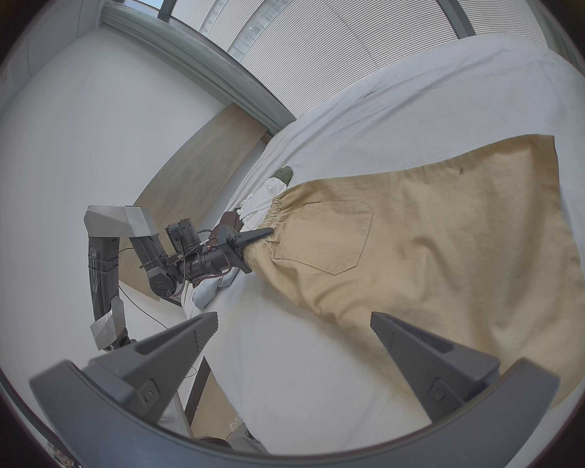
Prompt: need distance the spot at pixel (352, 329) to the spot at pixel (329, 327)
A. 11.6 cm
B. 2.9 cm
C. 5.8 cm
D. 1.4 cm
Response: C

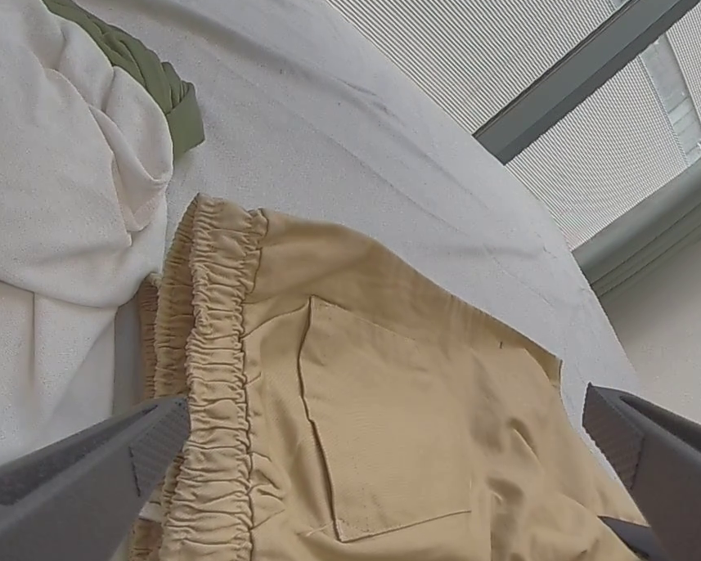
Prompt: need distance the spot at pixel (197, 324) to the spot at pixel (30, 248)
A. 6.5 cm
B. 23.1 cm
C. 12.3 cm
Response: A

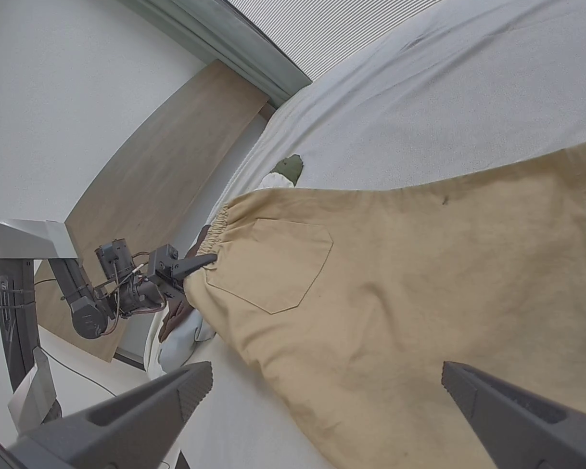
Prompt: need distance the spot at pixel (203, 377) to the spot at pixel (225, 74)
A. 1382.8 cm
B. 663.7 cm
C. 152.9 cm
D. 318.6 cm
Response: C

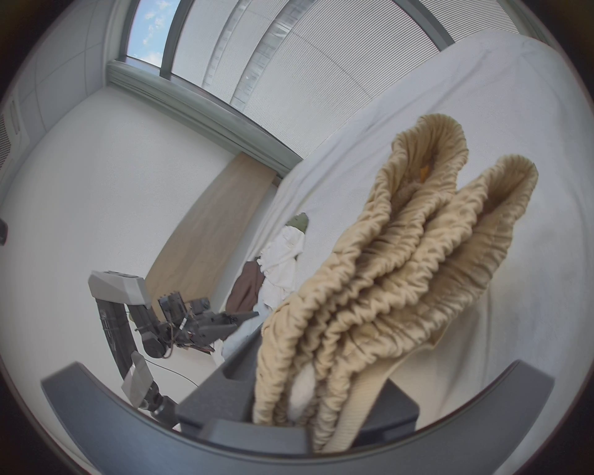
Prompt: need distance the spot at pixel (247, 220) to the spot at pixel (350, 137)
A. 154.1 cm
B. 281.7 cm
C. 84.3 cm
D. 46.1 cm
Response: C

